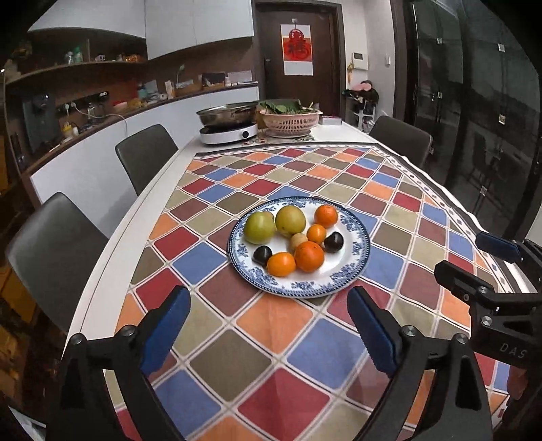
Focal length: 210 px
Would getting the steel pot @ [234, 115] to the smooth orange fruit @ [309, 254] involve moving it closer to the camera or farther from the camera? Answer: Closer
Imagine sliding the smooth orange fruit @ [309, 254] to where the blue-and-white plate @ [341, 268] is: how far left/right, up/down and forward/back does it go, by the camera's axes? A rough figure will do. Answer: Right: 5 cm, down: 2 cm, forward: 1 cm
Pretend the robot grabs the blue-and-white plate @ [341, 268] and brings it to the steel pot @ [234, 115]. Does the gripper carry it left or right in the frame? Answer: Left
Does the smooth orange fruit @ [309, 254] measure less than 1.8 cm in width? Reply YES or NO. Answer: NO
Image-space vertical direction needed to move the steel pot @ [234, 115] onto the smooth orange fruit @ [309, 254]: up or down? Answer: Down
